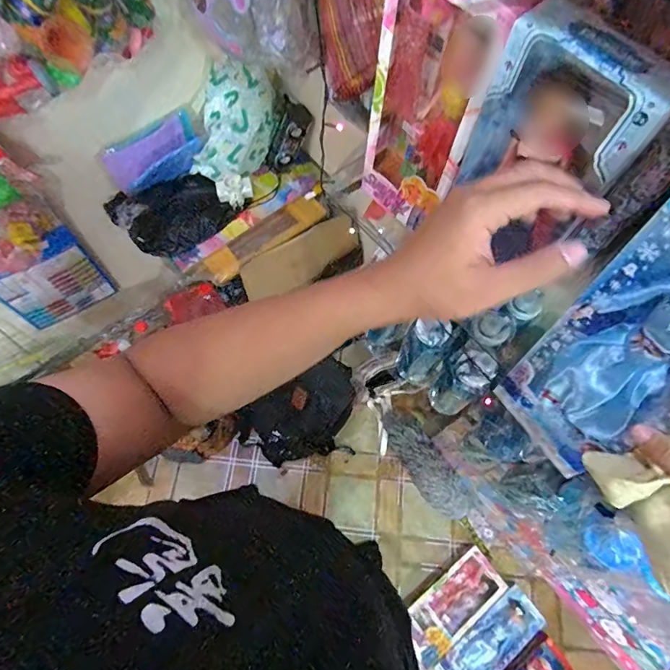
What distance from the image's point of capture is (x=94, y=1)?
2.280ft

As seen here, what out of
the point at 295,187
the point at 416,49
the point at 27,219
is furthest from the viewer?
the point at 295,187

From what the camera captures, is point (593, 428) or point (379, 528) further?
point (379, 528)

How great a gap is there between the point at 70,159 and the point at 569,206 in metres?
1.174

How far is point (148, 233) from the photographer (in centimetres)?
114.3

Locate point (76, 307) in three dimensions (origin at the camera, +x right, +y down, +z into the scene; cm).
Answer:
(-82.8, -8.6, 138.7)

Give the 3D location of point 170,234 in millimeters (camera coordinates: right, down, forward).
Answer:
(-437, -266, 1147)

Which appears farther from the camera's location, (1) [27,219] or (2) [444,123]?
(1) [27,219]

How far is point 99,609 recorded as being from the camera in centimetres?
31.2

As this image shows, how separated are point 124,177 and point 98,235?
1.167 feet

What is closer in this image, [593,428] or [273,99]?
[593,428]

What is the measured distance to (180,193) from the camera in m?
1.149

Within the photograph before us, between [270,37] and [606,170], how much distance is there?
582 millimetres

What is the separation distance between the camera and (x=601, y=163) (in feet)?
1.125

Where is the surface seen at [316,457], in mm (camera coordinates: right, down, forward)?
(-62, 412, 1458)

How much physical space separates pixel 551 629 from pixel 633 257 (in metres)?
1.400

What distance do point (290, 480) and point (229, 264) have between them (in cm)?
74.6

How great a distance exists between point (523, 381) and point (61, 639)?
0.456 metres

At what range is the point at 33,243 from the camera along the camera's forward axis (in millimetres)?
985

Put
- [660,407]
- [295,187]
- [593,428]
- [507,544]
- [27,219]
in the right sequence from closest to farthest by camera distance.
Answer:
[660,407] → [593,428] → [27,219] → [295,187] → [507,544]

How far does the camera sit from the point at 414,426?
4.699 ft

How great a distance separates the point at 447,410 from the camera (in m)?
0.904

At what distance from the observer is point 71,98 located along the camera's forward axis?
917 millimetres
